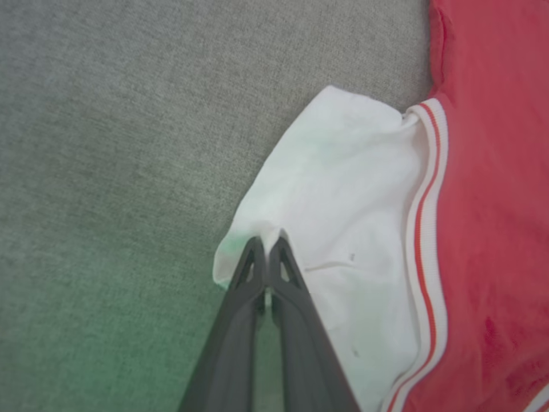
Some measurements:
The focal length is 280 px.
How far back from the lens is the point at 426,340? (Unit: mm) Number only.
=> 125
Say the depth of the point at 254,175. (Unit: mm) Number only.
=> 115
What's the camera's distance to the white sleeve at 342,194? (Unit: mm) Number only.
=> 124
